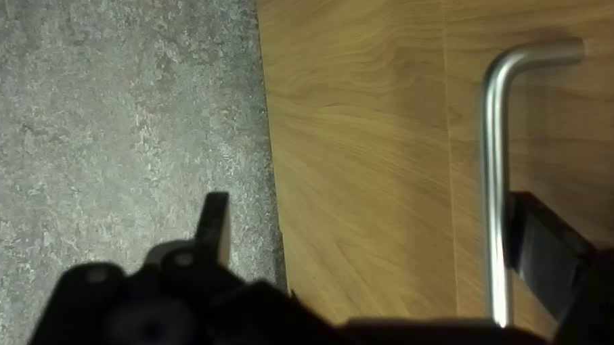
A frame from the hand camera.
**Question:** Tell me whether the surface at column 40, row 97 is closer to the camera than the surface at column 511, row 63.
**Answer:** No

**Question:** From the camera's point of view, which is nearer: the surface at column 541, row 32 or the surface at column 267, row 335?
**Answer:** The surface at column 267, row 335

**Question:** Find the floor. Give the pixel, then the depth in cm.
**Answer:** column 67, row 104, 78.8 cm

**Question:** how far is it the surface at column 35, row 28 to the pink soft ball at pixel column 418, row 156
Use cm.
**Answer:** No pink soft ball visible

